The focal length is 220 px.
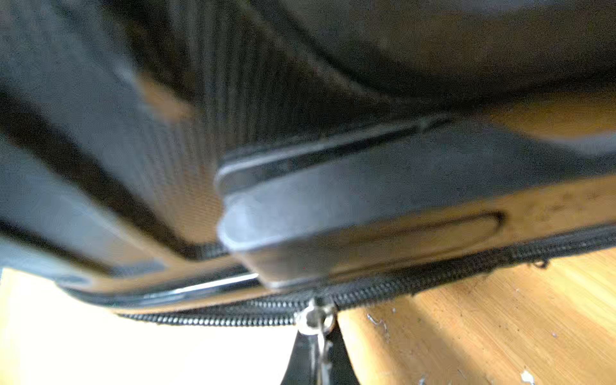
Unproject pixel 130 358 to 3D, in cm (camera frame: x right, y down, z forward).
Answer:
(-12.7, 11.1, 15.4)

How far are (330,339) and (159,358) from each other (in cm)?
15.0

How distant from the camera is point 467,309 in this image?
0.495 feet

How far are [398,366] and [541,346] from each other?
0.300ft

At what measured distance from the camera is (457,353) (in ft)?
0.452

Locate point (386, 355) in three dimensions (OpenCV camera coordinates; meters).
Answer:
(0.051, 0.099, 0.140)

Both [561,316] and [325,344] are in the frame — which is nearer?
[325,344]

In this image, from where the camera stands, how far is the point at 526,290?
0.507 ft

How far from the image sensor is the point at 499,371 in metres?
0.131

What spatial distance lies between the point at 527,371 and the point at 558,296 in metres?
0.058

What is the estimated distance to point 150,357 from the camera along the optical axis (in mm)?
153

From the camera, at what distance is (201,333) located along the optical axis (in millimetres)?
157

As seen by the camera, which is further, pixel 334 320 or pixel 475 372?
pixel 475 372

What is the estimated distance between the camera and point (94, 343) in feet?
0.529

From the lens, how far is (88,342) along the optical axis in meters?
0.162

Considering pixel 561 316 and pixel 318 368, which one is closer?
pixel 318 368

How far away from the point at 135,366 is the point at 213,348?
55mm

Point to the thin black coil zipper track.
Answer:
[433,273]
